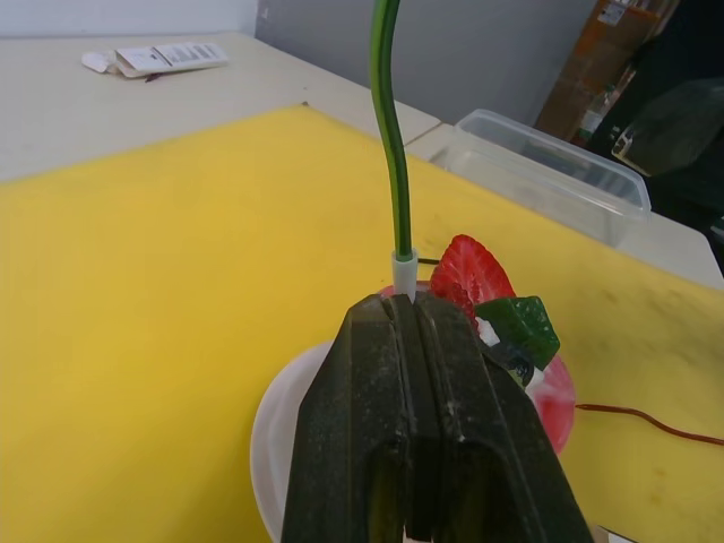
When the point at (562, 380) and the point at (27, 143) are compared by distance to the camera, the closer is the point at (562, 380).
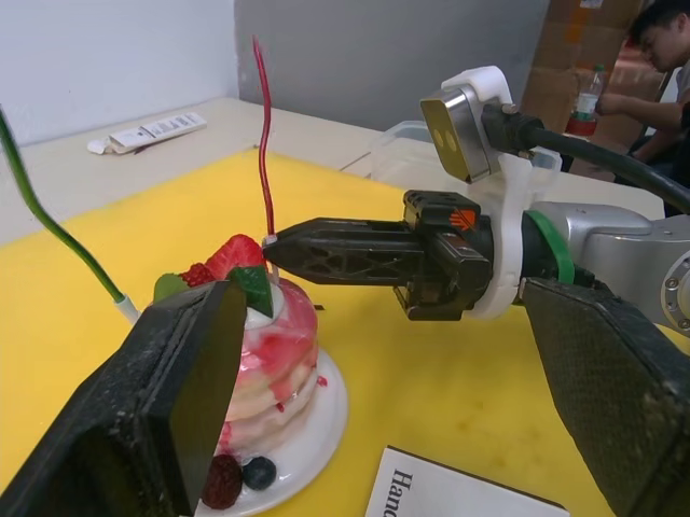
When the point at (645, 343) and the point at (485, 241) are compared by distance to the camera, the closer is the point at (645, 343).
